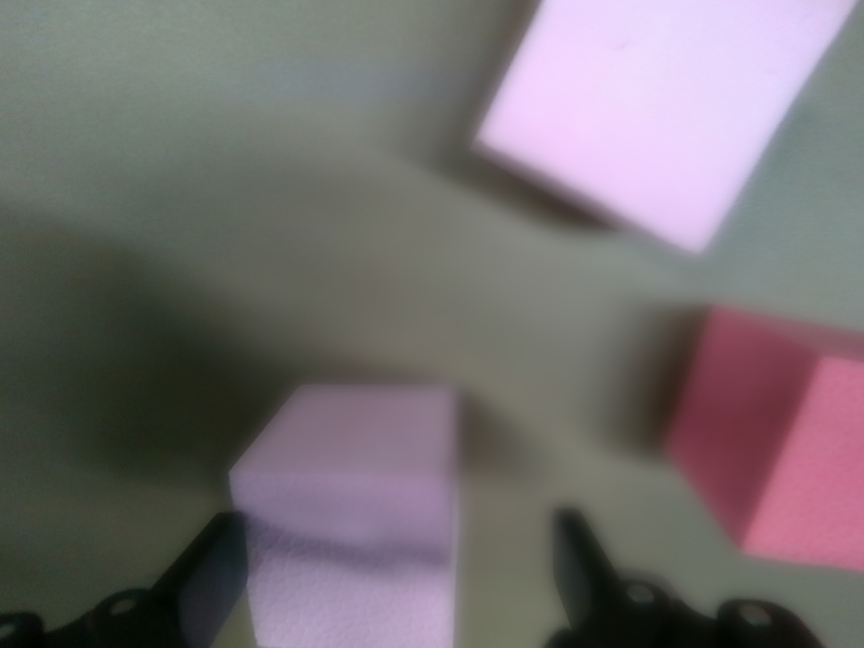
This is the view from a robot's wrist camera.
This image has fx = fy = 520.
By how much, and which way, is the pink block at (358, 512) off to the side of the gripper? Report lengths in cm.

left by 1

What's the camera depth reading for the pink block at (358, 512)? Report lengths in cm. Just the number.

13

